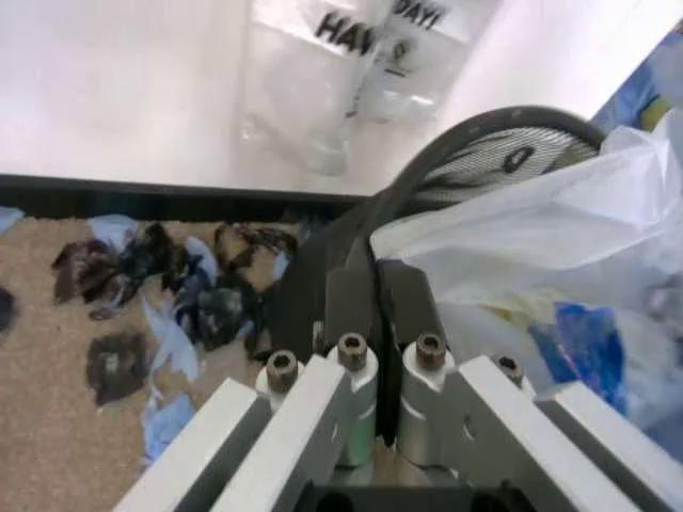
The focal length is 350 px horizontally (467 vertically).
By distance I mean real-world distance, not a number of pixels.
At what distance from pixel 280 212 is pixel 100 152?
233mm

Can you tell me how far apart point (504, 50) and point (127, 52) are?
0.443m

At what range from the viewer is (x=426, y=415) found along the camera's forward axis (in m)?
0.092

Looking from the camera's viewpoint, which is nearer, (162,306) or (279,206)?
(162,306)

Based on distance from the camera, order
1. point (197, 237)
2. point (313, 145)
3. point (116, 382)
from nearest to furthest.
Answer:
point (313, 145), point (116, 382), point (197, 237)

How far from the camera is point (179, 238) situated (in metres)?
0.473

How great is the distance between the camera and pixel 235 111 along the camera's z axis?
0.402m

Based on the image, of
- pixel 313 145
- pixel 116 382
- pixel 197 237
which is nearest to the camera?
pixel 313 145

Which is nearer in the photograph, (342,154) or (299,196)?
(342,154)

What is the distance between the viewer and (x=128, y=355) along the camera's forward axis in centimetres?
39.3

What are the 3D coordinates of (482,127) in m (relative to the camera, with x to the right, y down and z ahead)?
(0.064, -0.045, 0.156)

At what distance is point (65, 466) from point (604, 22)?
29.98 inches

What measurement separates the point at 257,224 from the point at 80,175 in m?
0.222

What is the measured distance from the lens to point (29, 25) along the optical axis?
0.942 ft

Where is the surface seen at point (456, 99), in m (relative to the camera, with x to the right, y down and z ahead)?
(0.164, -0.171, 0.491)

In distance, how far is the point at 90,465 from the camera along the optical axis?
34.3cm

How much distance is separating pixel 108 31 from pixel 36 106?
0.100 m

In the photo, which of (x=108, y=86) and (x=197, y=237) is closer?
(x=108, y=86)

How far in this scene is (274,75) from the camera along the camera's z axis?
29.3 centimetres

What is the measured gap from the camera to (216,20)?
0.327 metres

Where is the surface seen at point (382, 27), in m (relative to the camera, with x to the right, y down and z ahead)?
(0.032, -0.136, 0.267)

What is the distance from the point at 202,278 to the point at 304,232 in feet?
0.541

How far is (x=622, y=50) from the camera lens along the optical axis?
526mm
